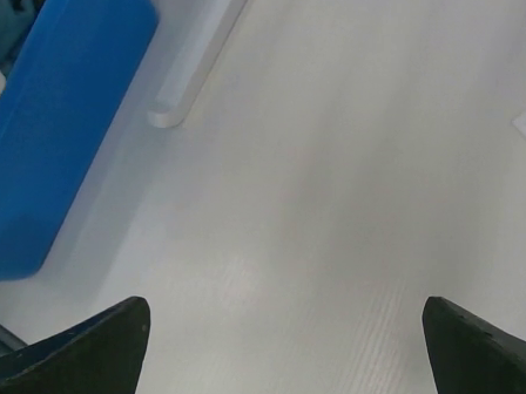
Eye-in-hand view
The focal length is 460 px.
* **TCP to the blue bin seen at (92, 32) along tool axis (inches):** 13.5
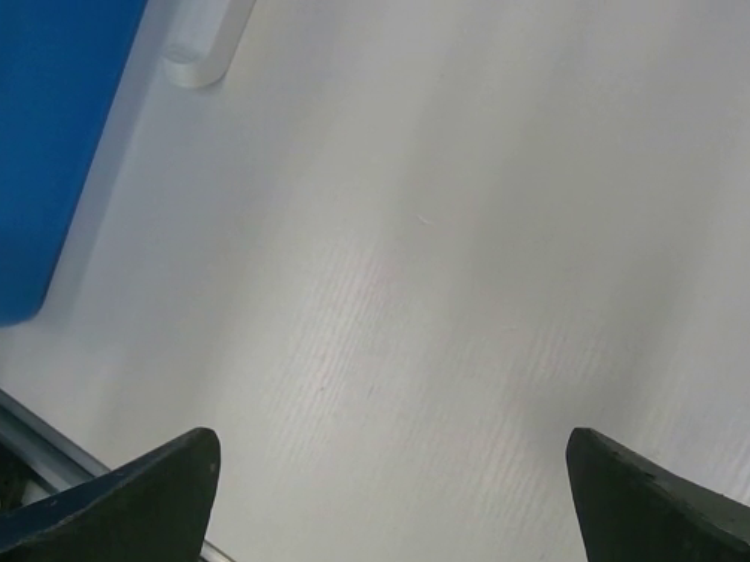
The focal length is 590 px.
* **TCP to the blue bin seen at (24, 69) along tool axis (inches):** 11.0
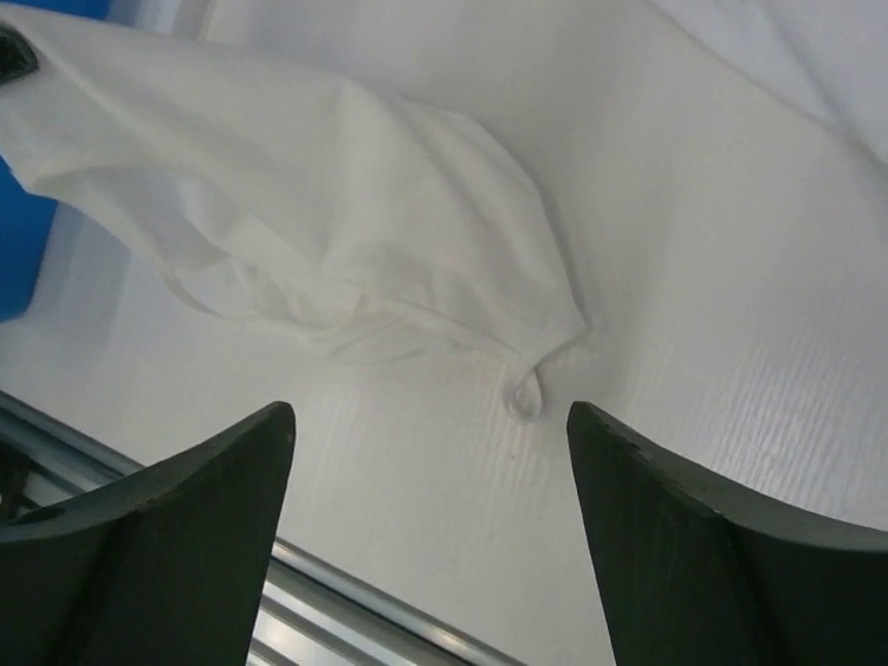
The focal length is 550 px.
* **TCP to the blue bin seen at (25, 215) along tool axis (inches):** 9.7
